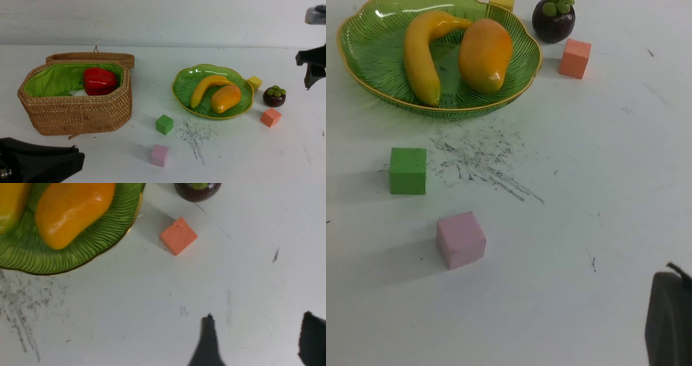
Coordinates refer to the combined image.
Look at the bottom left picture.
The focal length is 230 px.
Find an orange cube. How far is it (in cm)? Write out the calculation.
Location: (178, 236)
Edges: (169, 226), (186, 247)
Apparent span = sqrt((186 - 169)^2 + (247 - 226)^2) = 27 px
Physical span: about 3.4 cm
Distance = focal length * physical span / apparent span = 230 * 3.4 / 27 = 29.0 cm
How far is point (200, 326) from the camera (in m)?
0.328
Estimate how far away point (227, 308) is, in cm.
33.0
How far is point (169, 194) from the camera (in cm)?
32.6
